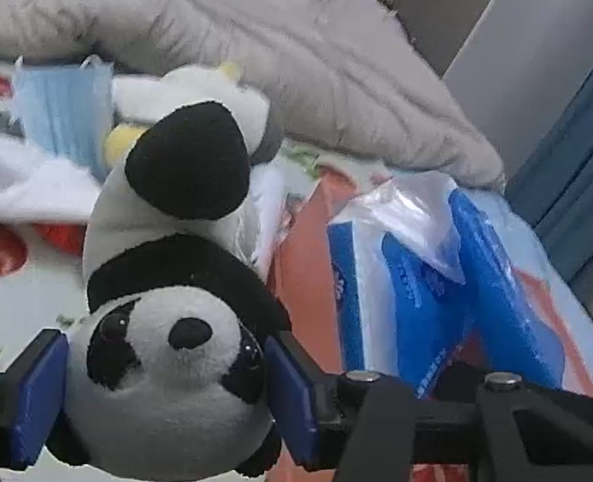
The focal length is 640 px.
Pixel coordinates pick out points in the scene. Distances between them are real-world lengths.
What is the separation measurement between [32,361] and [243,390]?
0.04m

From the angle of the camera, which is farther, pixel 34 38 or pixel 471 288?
pixel 34 38

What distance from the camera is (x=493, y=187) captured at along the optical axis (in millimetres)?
1291

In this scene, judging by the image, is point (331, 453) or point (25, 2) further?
point (25, 2)

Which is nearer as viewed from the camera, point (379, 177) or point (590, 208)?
point (379, 177)

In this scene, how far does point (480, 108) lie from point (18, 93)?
7.008 feet

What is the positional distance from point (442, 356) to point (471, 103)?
2.28 metres

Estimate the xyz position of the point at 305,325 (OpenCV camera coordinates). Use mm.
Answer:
(8, 68, 523)

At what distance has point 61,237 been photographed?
523mm

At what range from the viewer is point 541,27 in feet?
7.22

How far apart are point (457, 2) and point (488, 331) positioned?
7.324 ft

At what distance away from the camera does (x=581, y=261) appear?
96.92 inches

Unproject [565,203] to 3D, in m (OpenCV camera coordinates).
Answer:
(1.153, -0.138, 2.556)

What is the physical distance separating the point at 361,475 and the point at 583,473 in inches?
1.13

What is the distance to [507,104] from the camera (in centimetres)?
241.8

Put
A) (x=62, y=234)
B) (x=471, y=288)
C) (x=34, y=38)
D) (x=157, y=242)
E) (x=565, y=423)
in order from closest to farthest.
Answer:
(x=565, y=423), (x=157, y=242), (x=471, y=288), (x=62, y=234), (x=34, y=38)

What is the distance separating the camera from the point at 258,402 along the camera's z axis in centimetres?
13.3

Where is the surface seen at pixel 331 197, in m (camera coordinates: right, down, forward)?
(0.034, -0.041, 0.611)

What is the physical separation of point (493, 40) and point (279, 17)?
137.2cm

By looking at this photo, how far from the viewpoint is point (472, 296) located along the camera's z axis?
0.22 meters

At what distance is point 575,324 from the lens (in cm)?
100.1

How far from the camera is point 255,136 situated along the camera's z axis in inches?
27.87

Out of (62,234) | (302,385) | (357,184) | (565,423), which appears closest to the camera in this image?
(565,423)
